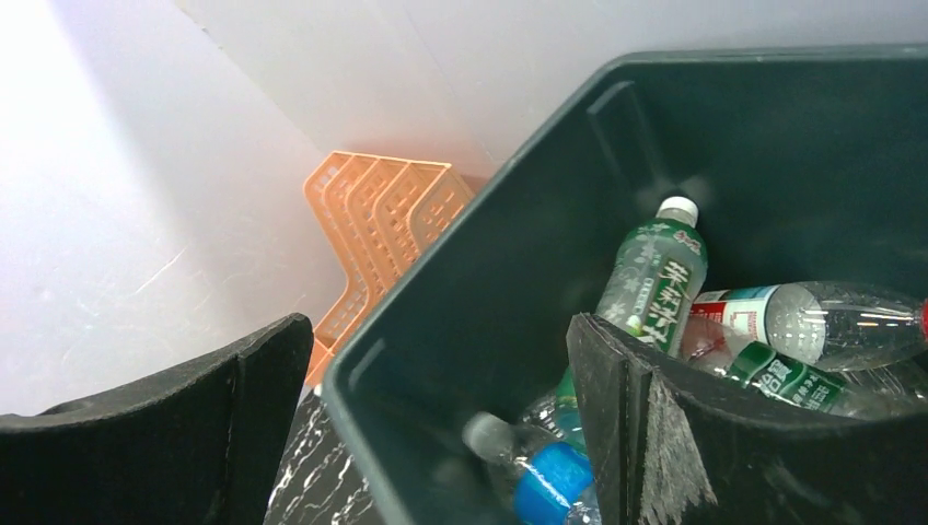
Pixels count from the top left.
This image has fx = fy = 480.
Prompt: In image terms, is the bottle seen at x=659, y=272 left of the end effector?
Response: no

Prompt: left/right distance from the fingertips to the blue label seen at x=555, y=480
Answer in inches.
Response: Roughly 2.5 in right.

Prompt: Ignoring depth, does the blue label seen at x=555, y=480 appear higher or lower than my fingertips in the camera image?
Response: The blue label seen at x=555, y=480 is lower in the camera image.

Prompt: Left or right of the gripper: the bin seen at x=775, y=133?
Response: Right, judging by the image.

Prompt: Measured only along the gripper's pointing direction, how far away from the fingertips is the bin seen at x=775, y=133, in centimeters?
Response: 15.8 cm from the fingertips.

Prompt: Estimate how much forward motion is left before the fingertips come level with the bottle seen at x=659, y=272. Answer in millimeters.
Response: 119 mm more.

